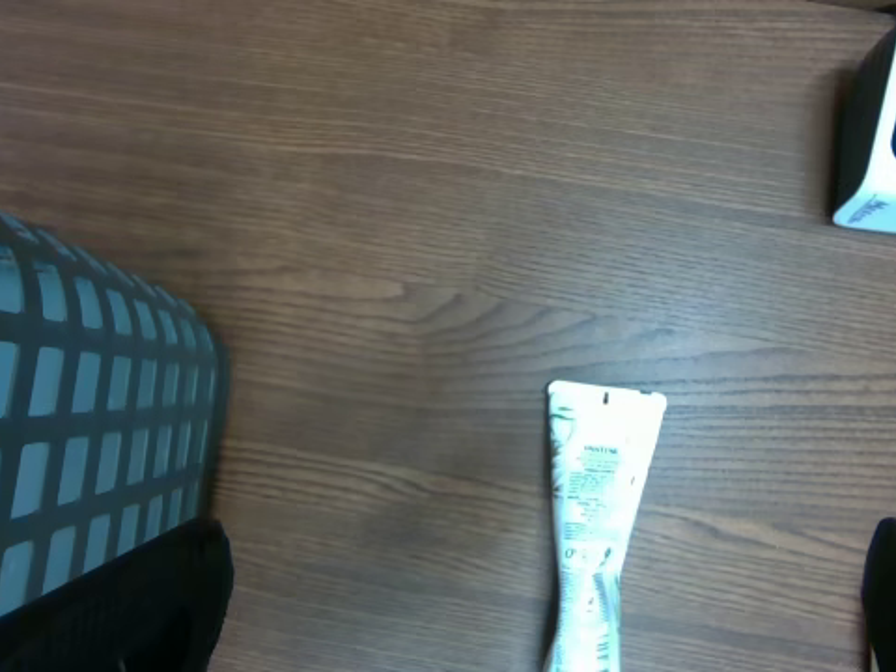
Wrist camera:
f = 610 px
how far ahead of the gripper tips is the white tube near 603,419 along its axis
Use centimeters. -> Approximately 25.9 cm
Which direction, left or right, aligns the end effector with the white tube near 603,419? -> Right
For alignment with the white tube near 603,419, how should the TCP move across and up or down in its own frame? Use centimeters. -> Right by 4.2 cm, down by 14.7 cm
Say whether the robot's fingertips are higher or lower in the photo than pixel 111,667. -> Higher
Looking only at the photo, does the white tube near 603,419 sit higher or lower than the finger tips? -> Higher
